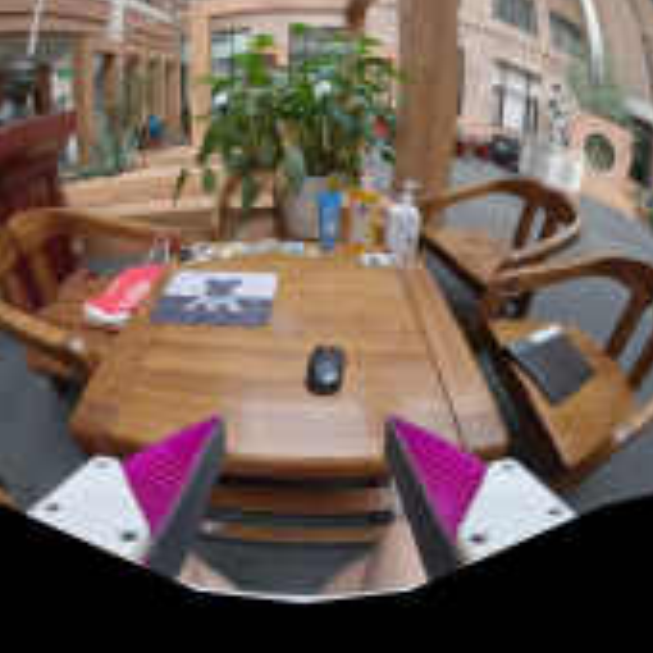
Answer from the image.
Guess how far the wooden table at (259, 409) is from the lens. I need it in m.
0.48
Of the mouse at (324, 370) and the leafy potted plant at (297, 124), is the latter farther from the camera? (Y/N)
Y
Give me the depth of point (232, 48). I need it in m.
5.40
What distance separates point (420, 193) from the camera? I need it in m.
1.87
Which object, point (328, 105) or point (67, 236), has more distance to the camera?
point (67, 236)
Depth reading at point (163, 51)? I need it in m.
4.78
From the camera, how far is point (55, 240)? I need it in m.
1.38
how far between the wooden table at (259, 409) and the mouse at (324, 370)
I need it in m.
0.12
